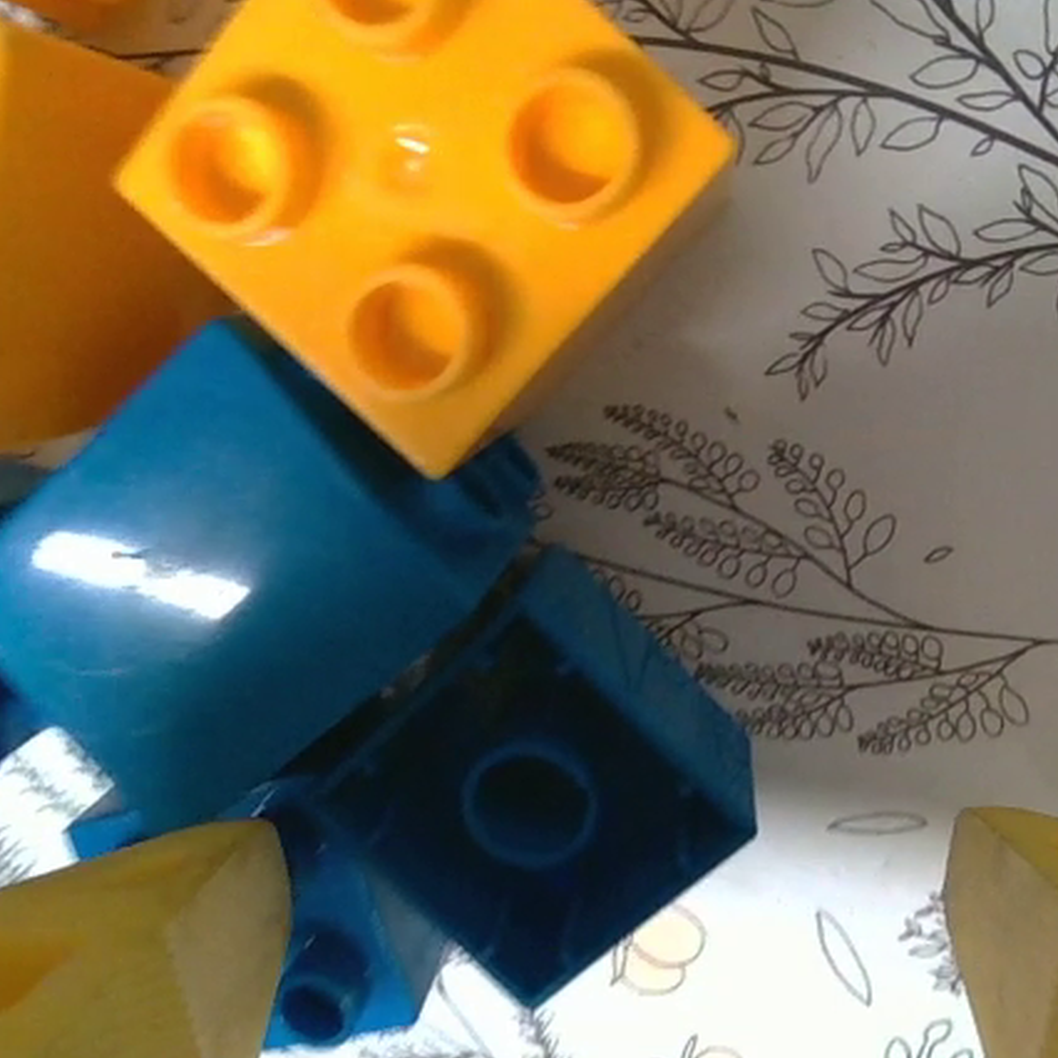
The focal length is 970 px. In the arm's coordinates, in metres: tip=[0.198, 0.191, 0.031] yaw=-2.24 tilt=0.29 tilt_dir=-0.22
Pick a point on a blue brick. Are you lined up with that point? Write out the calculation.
Blue brick: pixel (525, 813)
Going straight down, the gripper lands at: (620, 846)
Offset right in the image ≈ -0.009 m
Offset up in the image ≈ 0.003 m
Image right, in the arm's axes = (cos(yaw), sin(yaw)) = (cos(-2.24), sin(-2.24)) = (-0.620, -0.784)
Image up, in the arm's axes = (-sin(yaw), cos(yaw)) = (0.784, -0.620)
Move = offset right * image right + offset up * image up = -0.009 * (-0.620, -0.784) + 0.003 * (0.784, -0.620) = (0.008, 0.005) m
Goal = tip + move = (0.198, 0.191) + (0.008, 0.005) = (0.206, 0.196) m
Length of the move = sqrt(0.008^2 + 0.005^2) = 0.009 m
Lined up (within 0.02 m)? 0.009 < 0.02, so yes
